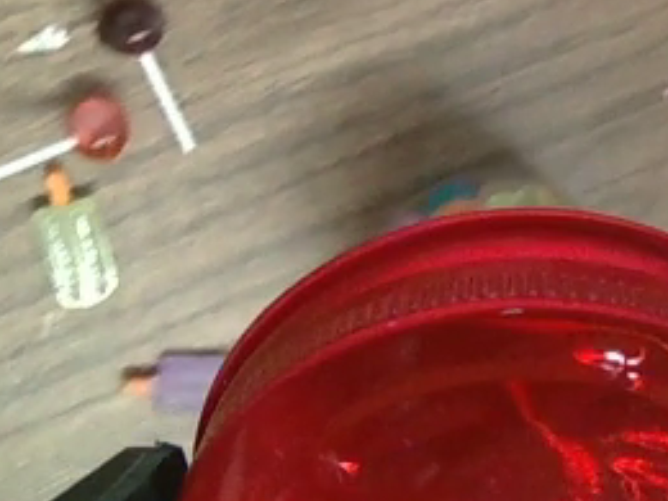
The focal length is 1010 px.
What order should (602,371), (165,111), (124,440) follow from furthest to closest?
(124,440)
(165,111)
(602,371)

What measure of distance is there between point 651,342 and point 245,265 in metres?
0.210

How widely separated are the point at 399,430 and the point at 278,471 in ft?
0.034

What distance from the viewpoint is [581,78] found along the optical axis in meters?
0.283

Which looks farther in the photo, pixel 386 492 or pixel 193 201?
pixel 193 201

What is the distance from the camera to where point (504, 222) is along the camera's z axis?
86 millimetres

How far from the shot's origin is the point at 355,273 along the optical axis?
8.8 centimetres

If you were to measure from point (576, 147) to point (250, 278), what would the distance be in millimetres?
100

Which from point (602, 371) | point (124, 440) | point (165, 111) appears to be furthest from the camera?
point (124, 440)

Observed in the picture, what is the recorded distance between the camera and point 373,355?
0.260 ft

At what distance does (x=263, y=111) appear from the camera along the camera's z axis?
0.266 meters

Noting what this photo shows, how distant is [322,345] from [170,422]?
0.219 metres

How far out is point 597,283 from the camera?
7.8 centimetres

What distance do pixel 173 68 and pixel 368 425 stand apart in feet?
0.619

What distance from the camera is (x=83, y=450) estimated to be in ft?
0.949

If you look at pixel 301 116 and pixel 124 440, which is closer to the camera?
pixel 301 116

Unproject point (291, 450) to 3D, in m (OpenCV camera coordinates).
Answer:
(-0.003, 0.016, 0.083)

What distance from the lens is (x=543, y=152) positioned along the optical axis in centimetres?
28.9

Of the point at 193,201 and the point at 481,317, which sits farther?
the point at 193,201

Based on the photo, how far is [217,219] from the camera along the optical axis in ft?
0.897

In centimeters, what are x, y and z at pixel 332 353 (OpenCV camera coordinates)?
(0.0, 0.8, 8.0)

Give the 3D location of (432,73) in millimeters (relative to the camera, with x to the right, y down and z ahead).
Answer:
(27, -48, 272)
